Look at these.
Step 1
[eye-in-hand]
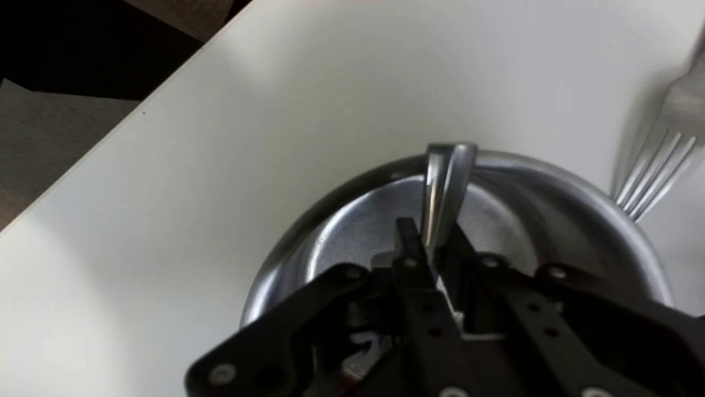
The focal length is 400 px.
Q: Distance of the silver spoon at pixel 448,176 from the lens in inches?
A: 5.5 inches
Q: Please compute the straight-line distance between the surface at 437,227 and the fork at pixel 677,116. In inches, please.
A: 5.7 inches
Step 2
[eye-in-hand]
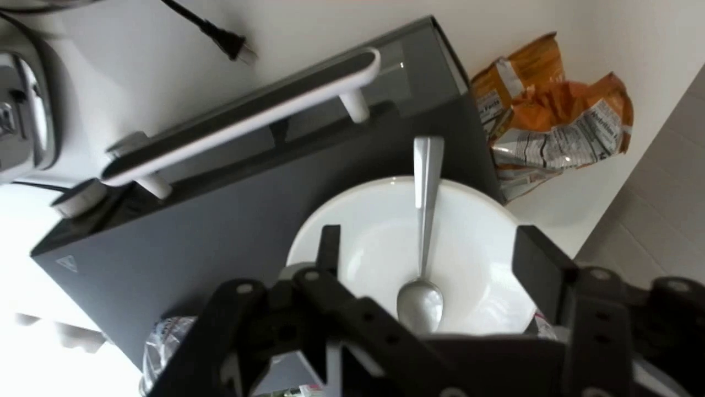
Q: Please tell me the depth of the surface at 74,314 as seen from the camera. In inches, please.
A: 26.0 inches
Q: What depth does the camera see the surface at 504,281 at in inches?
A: 10.1 inches
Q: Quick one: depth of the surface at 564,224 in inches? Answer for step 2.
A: 19.8 inches
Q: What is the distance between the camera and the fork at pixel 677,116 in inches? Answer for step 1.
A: 7.7 inches
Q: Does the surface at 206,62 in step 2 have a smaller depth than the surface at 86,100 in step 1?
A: yes
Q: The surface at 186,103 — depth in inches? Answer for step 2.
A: 18.1 inches
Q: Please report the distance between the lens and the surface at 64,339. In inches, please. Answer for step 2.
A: 26.3 inches
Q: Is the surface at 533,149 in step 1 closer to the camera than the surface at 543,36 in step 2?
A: yes
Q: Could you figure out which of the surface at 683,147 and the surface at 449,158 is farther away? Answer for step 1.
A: the surface at 683,147
